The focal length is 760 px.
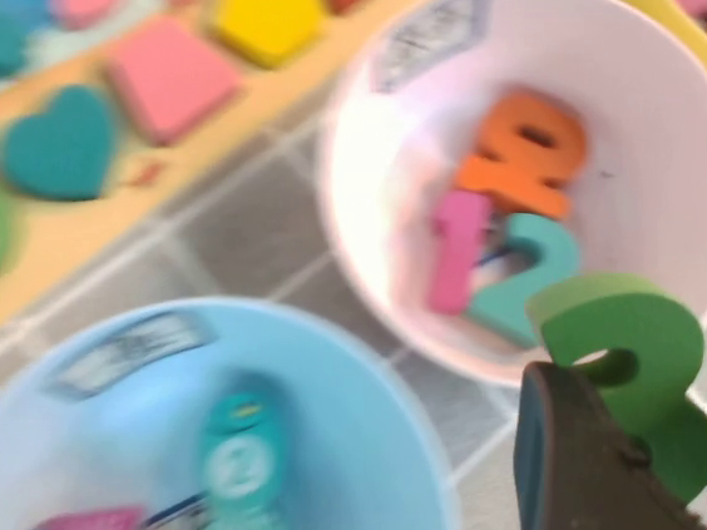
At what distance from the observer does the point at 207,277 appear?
0.766 feet

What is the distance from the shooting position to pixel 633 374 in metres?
0.114

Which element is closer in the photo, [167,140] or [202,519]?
[202,519]

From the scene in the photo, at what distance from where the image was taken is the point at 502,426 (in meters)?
0.229

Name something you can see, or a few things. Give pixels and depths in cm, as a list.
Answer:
- light blue bowl (375, 377): 18.5 cm

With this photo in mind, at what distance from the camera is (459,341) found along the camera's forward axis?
23.2 cm

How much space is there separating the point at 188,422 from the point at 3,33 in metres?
0.134

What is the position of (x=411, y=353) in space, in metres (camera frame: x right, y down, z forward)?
(0.018, 0.027, 0.233)

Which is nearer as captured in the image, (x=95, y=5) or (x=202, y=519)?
(x=202, y=519)

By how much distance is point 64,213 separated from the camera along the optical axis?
23.1 centimetres

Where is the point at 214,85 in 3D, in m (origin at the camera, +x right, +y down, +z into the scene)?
(-0.044, -0.056, 0.241)

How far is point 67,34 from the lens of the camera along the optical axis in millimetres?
248

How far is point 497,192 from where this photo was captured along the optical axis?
0.776ft

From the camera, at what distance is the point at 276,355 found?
205 mm

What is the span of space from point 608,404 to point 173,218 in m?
0.159

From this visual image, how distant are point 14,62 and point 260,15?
0.254 feet

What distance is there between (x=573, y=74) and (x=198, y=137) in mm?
121
